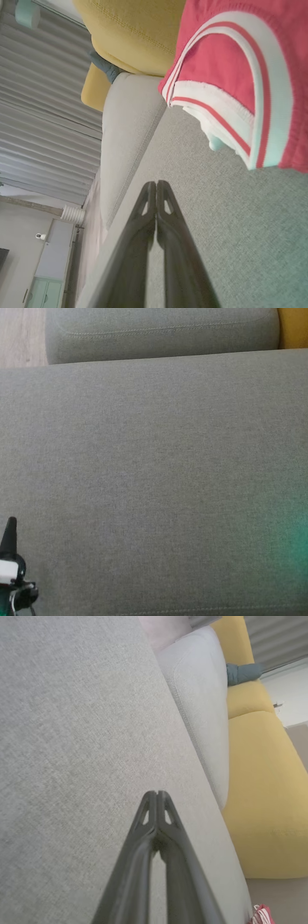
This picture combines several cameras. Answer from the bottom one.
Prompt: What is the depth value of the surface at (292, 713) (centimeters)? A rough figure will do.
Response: 186 centimeters or so.

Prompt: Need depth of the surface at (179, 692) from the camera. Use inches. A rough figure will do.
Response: The camera is 22 inches from the surface at (179, 692).

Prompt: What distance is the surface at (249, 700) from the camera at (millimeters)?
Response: It's about 1694 millimeters away.

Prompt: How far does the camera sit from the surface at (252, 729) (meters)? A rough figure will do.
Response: The camera is 1.33 meters from the surface at (252, 729).

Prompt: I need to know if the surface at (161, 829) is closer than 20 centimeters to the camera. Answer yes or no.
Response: yes

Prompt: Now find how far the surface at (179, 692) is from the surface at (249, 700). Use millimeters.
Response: It comes to 1374 millimeters.

